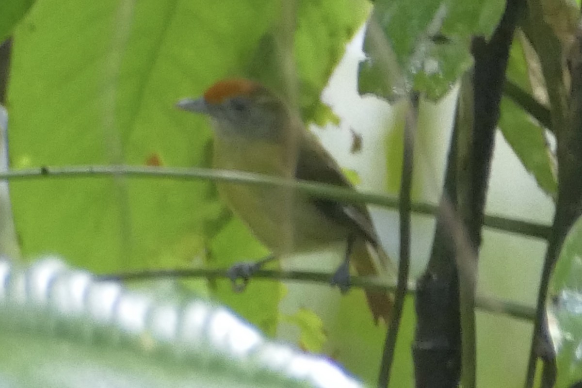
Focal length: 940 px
> Can you estimate how far the slender twig located at x=319, y=279 is from the large green leaf located at x=526, y=127 in cm? Number only.
8.3
> What is the depth value of the large green leaf located at x=526, y=127 in cm? Number only.
30.7
> How far off is the slender twig located at x=319, y=279 from whoever took this picture in cm? Number only.
30.7
